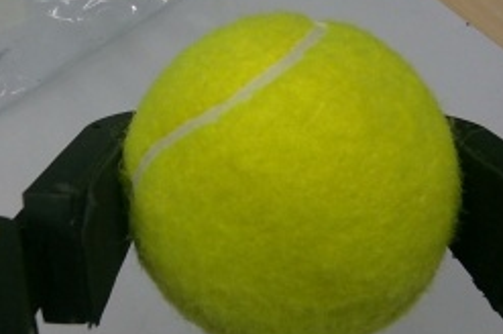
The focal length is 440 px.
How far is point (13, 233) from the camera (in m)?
0.065
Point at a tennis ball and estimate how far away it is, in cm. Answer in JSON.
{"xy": [294, 174], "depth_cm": 6.6}
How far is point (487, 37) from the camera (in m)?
0.296
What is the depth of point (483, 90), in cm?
27.7
